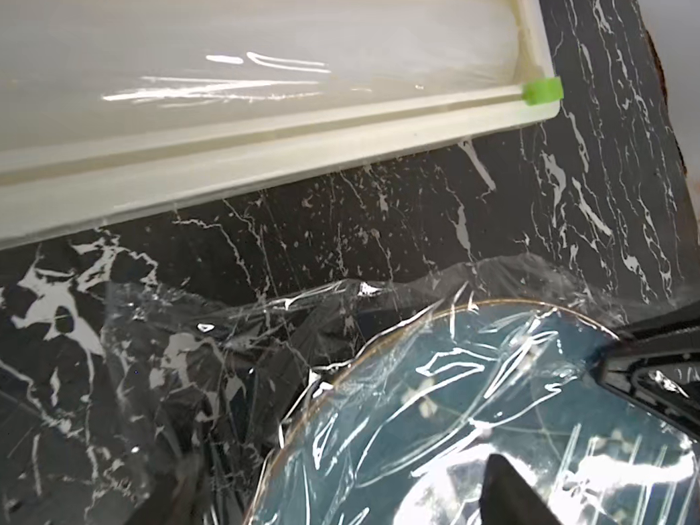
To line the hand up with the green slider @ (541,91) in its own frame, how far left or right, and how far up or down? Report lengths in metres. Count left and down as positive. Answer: (-0.093, -0.045)
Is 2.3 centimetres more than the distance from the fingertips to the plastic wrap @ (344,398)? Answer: nope
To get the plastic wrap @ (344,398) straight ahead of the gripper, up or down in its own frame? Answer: down
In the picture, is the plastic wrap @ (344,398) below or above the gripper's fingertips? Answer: above
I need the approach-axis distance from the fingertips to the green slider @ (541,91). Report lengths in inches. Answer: 6.1
